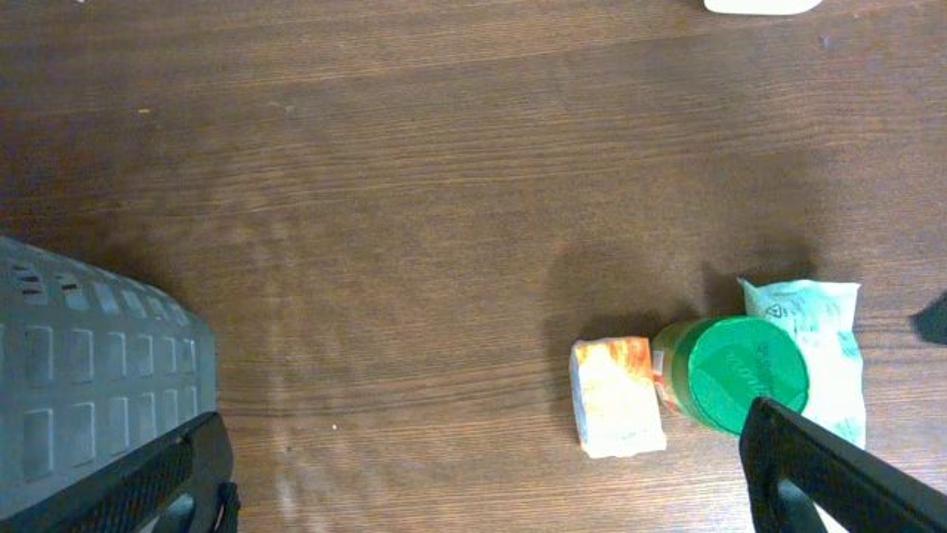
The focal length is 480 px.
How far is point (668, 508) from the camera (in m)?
0.331
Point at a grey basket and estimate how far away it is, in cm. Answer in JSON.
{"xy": [74, 356], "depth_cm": 21.8}
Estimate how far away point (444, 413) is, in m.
0.351
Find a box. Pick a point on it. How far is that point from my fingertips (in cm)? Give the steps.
Where the fingertips would meet: at (470, 438), depth ≈ 9.5 cm
Box: at (619, 396), depth ≈ 31.9 cm
Ahead = object depth - fingertip depth = 31.9 - 9.5 = 22.4 cm
Right of the fingertips ≈ 9.7 cm
Down from the fingertips ≈ 5.1 cm
Distance = √(ahead² + right² + down²) = √(22.4² + 9.7² + 5.1²) = 24.9 cm
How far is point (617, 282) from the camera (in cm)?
36.0
